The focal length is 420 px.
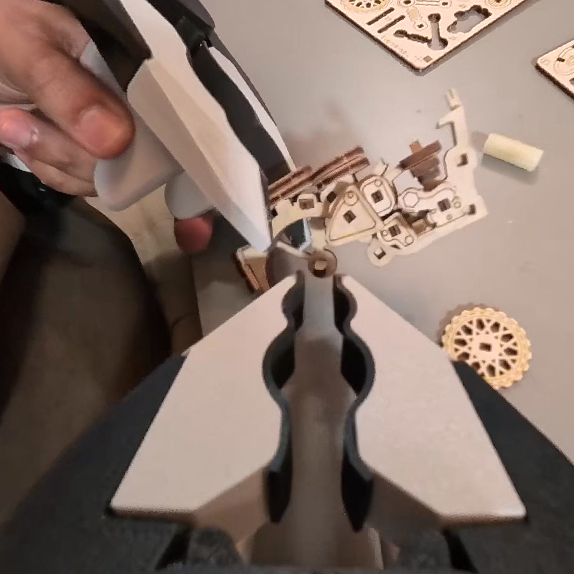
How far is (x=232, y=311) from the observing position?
0.623 ft

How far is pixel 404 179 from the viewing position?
0.132 metres

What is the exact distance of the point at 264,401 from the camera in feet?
0.268

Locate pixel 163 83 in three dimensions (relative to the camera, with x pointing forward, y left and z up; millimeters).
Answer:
(134, 36, 60)

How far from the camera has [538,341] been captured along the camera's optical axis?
158mm

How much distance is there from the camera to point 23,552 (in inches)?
2.33

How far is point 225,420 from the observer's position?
3.09 inches

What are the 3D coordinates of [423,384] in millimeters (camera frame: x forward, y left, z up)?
(84, -29, -21)

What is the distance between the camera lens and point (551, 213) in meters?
0.181

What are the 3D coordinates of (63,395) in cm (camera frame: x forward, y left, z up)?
(18.6, 9.4, -4.8)

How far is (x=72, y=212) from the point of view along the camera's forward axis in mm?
244

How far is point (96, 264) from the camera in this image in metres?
0.233
